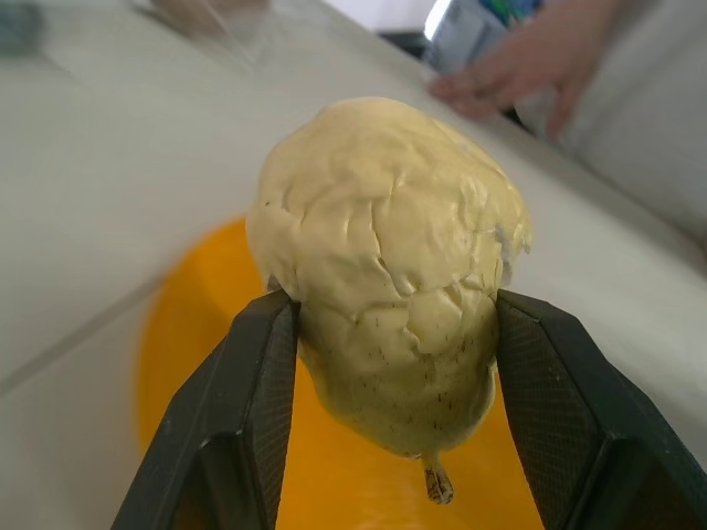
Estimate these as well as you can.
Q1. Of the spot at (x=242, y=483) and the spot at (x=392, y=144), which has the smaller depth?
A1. spot at (x=242, y=483)

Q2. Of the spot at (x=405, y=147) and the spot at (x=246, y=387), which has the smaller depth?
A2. spot at (x=246, y=387)

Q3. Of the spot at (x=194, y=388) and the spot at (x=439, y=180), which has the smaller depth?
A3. spot at (x=194, y=388)

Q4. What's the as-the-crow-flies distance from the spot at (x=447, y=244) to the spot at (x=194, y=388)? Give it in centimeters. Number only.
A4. 5

